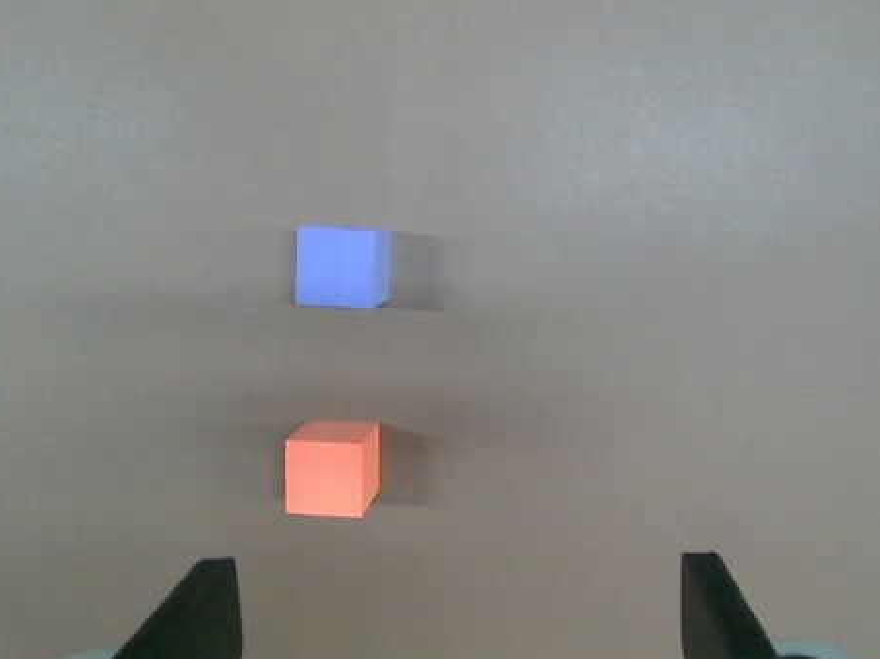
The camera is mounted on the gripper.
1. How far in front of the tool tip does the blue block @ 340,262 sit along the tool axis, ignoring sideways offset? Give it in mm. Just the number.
409
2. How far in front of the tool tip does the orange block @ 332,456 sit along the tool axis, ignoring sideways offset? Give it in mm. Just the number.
413
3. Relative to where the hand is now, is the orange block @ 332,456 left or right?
left
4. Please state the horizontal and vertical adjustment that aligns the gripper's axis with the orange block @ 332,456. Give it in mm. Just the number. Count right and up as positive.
-125, -114
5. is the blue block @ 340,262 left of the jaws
yes
